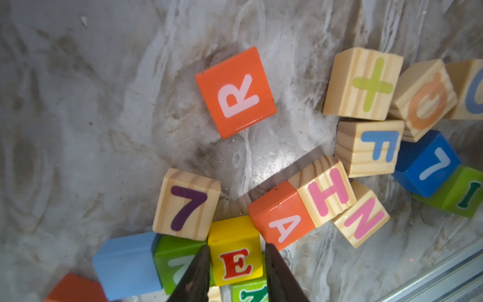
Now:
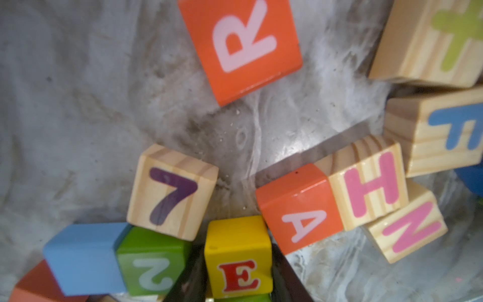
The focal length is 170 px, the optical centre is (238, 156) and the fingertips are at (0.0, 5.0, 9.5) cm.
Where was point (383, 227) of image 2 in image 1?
[344, 220]
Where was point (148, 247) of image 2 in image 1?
[177, 249]
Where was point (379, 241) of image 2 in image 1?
[343, 231]
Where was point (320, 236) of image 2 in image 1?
[299, 235]
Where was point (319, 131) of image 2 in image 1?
[293, 151]
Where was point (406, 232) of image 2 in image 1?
[361, 222]
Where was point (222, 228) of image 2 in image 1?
[222, 226]
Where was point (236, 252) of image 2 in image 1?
[232, 243]
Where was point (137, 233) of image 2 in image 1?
[166, 239]
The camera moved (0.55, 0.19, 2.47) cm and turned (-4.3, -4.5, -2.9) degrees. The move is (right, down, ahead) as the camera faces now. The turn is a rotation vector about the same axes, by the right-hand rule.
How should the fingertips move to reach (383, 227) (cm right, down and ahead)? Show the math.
Same point in image 1: (344, 220)
Lens distortion: small
Corrected for the turn = (344, 220) rotated by (4.3, 4.5, 2.9) degrees = (357, 214)
Disparity in x = 357 - 383 = -26 px
Pixels from centre = 357 - 238 = 119 px
Depth = (focal length * move right - pixels from centre * move ahead) / disparity = (170 * 0.55 - 119 * 2.47) / (-26) = (93.5 - 293.93) / (-26) = -200.43 / (-26) = 7.7 cm
Right of the camera: about 6.6 cm
Down from the camera: about 3.0 cm
From the fingertips = (right, down, depth) - fingertips = (6.6, 3.0, 7.7) - (0.0, 5.0, 9.5) = (6.6, -2.0, -1.8) cm
If I closed now, would that point be between the fingertips? no
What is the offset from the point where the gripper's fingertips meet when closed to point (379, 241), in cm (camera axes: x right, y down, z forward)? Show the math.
Same point in image 1: (343, 231)
Lens distortion: small
Corrected for the turn = (343, 231) rotated by (4.3, 4.5, 2.9) degrees = (355, 225)
Disparity in x = 355 - 379 = -24 px
Pixels from centre = 355 - 238 = 117 px
Depth = (focal length * move right - pixels from centre * move ahead) / disparity = (170 * 0.55 - 117 * 2.47) / (-24) = (93.5 - 288.99) / (-24) = -195.49 / (-24) = 8.1 cm
Right of the camera: about 6.7 cm
Down from the camera: about 3.8 cm
From the fingertips = (right, down, depth) - fingertips = (6.7, 3.8, 8.1) - (0.0, 5.0, 9.5) = (6.7, -1.2, -1.4) cm
If I closed now, would that point be between the fingertips? no
